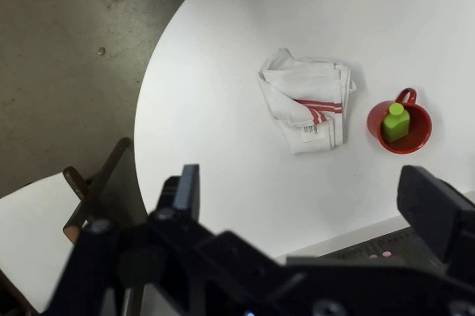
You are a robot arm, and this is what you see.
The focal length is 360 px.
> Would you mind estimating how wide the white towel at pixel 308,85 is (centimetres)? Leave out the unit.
15.6
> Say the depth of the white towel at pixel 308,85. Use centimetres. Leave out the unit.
66.0
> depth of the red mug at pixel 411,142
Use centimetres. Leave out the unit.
64.1
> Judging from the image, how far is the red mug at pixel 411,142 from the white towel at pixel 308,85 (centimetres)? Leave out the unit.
20.8
